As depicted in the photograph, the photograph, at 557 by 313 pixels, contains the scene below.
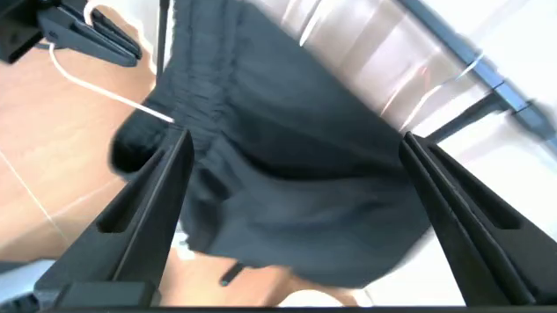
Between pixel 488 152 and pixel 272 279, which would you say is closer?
pixel 488 152

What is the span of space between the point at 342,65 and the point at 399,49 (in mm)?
182

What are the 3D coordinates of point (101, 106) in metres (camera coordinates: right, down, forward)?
(-0.901, -0.254, 1.433)

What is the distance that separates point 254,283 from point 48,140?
1.146 meters

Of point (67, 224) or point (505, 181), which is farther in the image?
point (67, 224)

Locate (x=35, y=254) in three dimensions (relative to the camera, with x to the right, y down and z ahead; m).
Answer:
(-0.901, 0.364, 1.036)

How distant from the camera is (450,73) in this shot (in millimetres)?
621

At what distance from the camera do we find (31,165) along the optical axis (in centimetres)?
119.5

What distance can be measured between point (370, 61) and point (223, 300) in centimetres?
111.3

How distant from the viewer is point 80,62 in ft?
4.925

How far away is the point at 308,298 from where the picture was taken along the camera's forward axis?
1239 millimetres

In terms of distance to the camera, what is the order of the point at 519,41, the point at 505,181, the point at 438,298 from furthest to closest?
the point at 438,298
the point at 505,181
the point at 519,41

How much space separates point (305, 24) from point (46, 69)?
1380mm

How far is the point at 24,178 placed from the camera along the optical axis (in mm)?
1165

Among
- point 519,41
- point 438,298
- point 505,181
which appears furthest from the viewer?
point 438,298

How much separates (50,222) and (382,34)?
4.462 ft

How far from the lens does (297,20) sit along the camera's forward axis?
84.5cm

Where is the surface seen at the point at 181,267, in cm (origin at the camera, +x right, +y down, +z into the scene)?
(-42.4, 48.8, 124.1)

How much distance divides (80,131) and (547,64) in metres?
1.656

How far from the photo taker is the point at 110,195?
4.126 feet

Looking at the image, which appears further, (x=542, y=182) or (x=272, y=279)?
(x=272, y=279)

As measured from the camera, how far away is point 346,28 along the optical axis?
75.2 centimetres

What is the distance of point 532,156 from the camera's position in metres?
0.602
